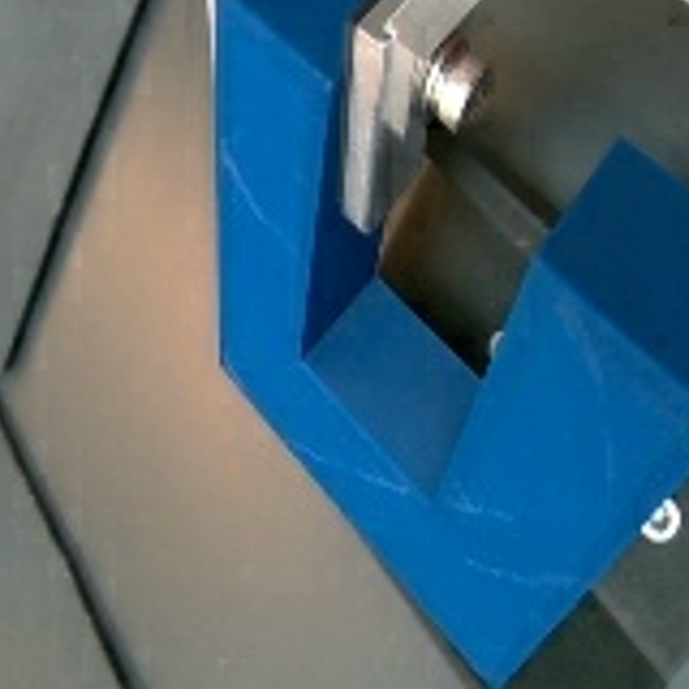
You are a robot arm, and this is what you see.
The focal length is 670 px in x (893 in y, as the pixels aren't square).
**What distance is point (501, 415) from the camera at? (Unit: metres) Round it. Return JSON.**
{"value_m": 0.13}

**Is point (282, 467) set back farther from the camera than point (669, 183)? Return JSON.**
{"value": true}

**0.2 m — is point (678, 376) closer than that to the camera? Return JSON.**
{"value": true}

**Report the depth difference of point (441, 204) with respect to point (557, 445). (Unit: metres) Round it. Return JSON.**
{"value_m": 0.10}

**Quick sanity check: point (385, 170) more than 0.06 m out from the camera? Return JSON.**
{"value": true}

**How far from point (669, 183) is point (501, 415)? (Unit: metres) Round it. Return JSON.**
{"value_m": 0.04}

